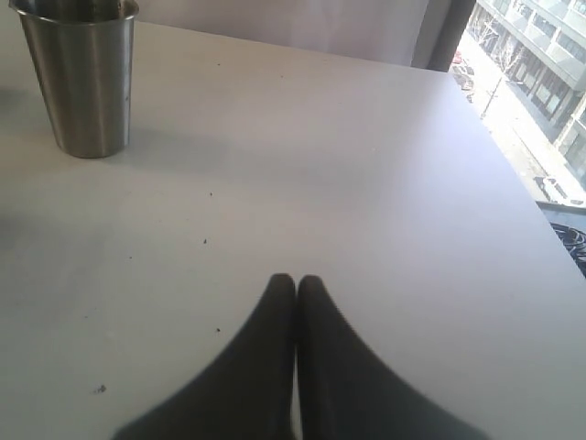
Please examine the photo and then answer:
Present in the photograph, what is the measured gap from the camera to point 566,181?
6.170 ft

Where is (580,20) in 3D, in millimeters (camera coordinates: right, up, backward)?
(1186, 738, -1864)

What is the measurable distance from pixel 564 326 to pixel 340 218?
183 millimetres

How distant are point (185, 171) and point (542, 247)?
32.3 centimetres

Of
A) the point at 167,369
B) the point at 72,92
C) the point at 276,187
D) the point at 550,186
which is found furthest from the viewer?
the point at 550,186

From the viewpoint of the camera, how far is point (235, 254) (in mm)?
336

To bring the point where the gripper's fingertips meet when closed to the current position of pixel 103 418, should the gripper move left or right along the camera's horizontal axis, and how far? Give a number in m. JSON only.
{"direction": "left", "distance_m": 0.097}

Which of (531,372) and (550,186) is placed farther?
(550,186)

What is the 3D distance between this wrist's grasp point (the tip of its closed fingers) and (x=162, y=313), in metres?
0.189

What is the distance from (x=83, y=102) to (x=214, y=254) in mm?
164

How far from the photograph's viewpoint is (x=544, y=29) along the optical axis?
1945 mm

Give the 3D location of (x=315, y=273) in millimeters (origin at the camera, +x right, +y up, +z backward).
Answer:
(17, -54, -333)

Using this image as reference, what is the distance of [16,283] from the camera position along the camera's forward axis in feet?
0.939

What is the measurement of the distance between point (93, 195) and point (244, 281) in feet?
0.479

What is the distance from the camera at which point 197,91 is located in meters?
0.534

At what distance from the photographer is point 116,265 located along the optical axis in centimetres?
31.0

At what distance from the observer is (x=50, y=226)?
0.328 meters

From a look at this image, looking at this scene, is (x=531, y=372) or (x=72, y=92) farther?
(x=72, y=92)

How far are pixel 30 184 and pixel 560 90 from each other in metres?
2.048

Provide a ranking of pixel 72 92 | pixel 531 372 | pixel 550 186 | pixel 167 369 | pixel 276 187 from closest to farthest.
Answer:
pixel 167 369
pixel 531 372
pixel 72 92
pixel 276 187
pixel 550 186

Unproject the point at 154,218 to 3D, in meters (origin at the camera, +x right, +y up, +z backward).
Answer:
(-0.107, -0.014, -0.352)

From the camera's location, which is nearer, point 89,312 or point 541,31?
point 89,312

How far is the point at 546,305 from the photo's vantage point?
1.130 ft

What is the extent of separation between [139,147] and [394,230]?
0.807 ft

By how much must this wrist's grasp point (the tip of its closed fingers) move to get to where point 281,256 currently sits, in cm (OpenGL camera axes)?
(-0.9, -0.8, -22.1)

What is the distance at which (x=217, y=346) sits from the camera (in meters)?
0.273

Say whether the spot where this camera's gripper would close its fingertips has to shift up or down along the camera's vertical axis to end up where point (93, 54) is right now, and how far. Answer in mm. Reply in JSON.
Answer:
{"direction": "up", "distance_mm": 142}
